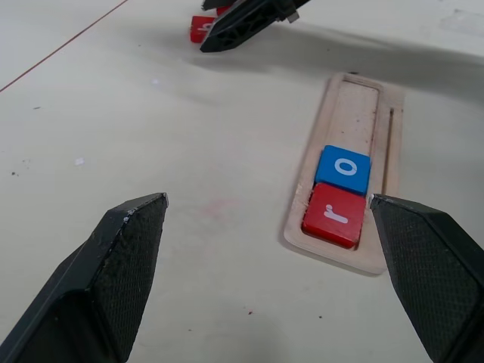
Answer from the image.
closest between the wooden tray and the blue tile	The blue tile
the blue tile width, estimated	3.0cm
